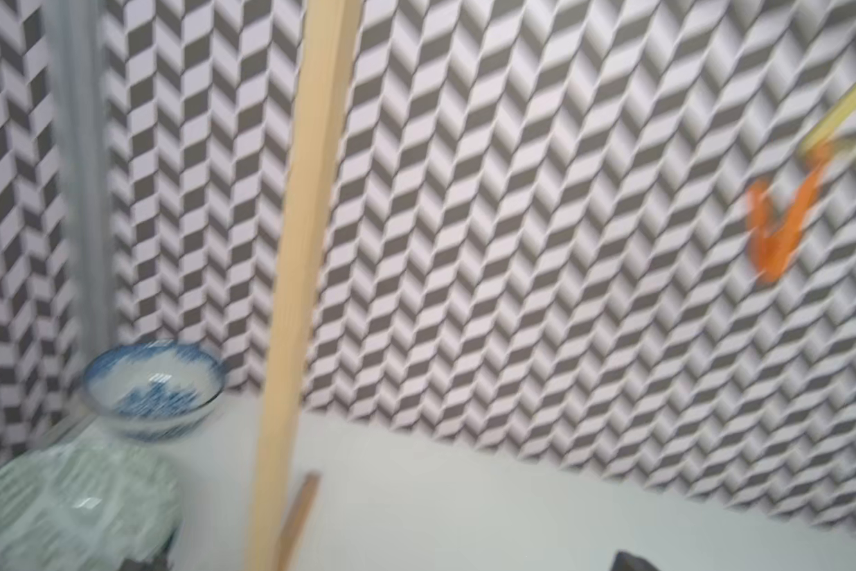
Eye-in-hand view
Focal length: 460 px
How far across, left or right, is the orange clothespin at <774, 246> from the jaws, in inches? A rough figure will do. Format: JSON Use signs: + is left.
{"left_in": -13}

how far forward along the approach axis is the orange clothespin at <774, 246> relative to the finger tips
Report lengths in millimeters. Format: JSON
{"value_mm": 293}

